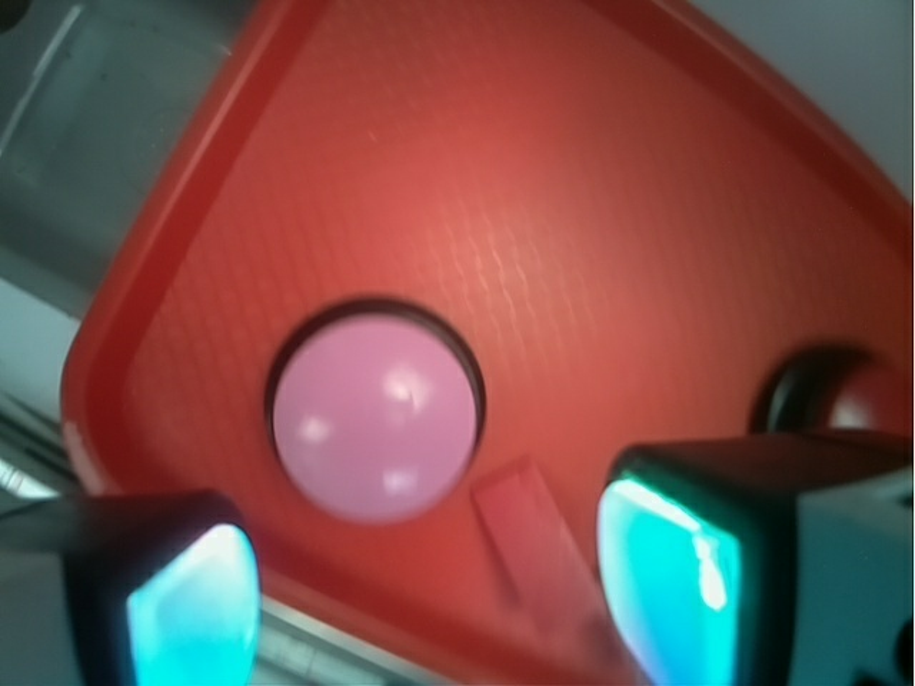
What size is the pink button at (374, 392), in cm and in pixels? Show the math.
Real span ~ 7.2 cm
Opposite edges: (374, 313), (374, 522)
Apparent span = 522 - 313 = 209 px
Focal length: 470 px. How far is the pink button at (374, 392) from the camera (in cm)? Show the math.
Distance from the camera = focal length * real span / apparent span = 470 * 7.2 / 209 = 16.2 cm
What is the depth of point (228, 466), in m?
0.189
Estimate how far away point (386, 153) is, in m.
0.192
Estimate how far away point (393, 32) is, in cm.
19.0
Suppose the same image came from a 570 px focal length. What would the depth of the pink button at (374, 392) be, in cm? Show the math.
Distance from the camera = focal length * real span / apparent span = 570 * 7.2 / 209 = 19.6 cm
